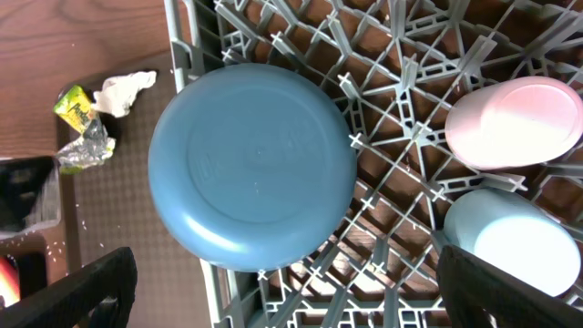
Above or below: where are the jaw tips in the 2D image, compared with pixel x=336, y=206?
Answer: The jaw tips appear below pixel x=336, y=206 in the 2D image.
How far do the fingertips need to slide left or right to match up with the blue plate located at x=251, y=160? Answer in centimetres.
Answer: Around 3.2 centimetres left.
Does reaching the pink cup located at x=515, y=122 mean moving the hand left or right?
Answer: Right, judging by the image.
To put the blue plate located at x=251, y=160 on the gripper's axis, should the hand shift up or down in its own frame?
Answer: You'd move down.
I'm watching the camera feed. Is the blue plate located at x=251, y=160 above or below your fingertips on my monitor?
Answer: The blue plate located at x=251, y=160 appears above the fingertips in the picture.
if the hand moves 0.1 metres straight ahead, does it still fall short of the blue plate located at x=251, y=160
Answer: Yes
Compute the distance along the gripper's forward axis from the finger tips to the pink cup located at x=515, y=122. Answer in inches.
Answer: About 4.6 inches, forward only.
